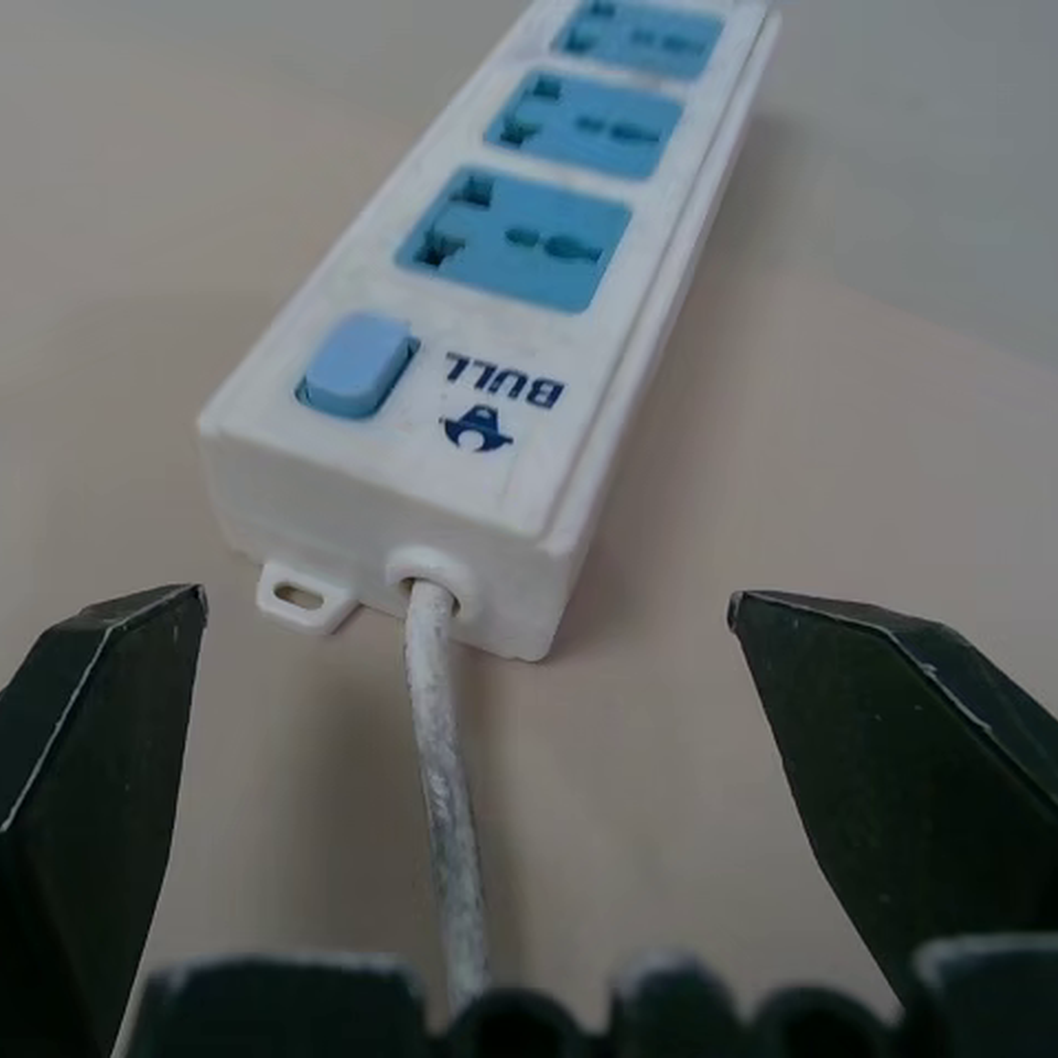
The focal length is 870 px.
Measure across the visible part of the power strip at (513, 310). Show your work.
Physical span: about 6.3 cm
Endpoints: (337, 243), (656, 364)
Apparent span = sqrt((656 - 337)^2 + (364 - 243)^2) = 341 px
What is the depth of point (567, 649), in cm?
15.7
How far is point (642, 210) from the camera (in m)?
0.173
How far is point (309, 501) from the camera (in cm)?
14.2
